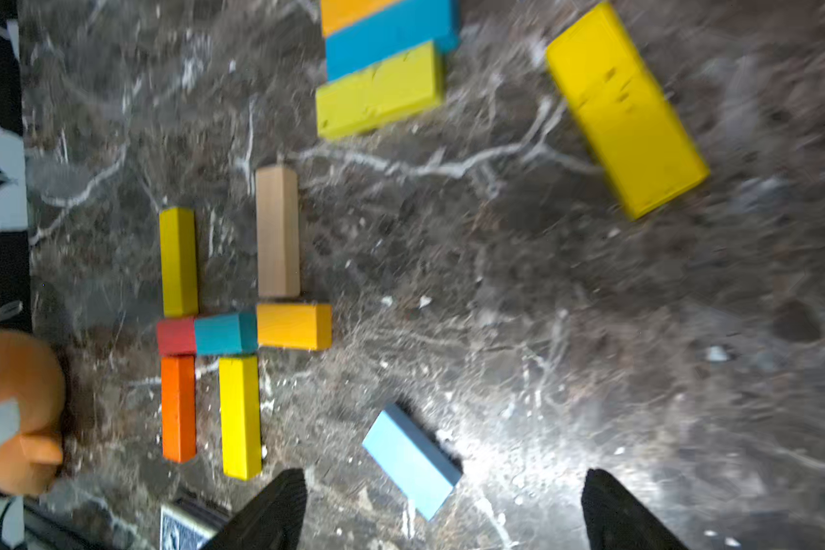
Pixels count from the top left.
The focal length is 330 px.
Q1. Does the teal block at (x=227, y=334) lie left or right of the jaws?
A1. left

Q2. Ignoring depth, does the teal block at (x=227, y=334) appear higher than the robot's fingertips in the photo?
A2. yes

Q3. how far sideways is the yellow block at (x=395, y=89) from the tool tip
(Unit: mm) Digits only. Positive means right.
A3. -30

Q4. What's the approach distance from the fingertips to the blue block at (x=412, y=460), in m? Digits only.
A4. 0.073

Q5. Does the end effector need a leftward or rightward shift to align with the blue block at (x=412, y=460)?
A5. left

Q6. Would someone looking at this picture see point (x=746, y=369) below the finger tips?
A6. no

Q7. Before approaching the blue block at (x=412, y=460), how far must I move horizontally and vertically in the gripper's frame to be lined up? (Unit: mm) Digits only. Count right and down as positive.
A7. -19, 84

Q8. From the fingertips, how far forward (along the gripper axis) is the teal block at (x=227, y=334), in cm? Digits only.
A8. 16.0

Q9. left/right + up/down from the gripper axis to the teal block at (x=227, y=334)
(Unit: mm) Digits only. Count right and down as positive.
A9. -175, 57

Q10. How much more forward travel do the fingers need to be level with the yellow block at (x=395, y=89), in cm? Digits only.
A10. 16.8

